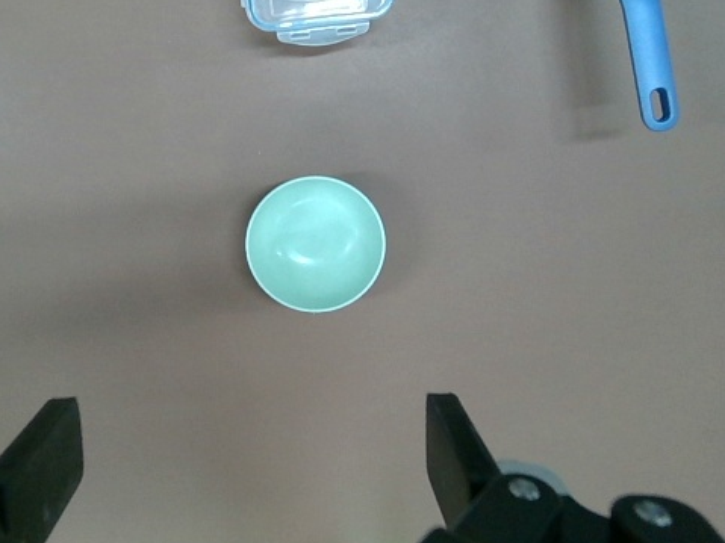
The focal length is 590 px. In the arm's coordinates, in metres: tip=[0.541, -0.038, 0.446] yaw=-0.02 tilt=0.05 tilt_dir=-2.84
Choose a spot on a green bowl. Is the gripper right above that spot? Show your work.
Green bowl: at (314, 236)
Spot straight below the gripper: (298, 195)
Error right in the picture ≈ 0.016 m
Error up in the picture ≈ -0.046 m
Picture right, in the arm's axes = (cos(yaw), sin(yaw)) = (cos(-0.02), sin(-0.02)) = (1.000, -0.020)
Picture up, in the arm's axes = (-sin(yaw), cos(yaw)) = (0.020, 1.000)
Move = error right × picture right + error up × picture up = 0.016 × (1.000, -0.020) + (-0.046) × (0.020, 1.000) = (0.015, -0.046) m
Target = tip + move = (0.541, -0.038) + (0.015, -0.046) = (0.556, -0.084) m
Length of the move = √(0.015² + (-0.046)²) = 0.048 m
Lined up (within 0.02 m)? 0.048 ≥ 0.02, so no
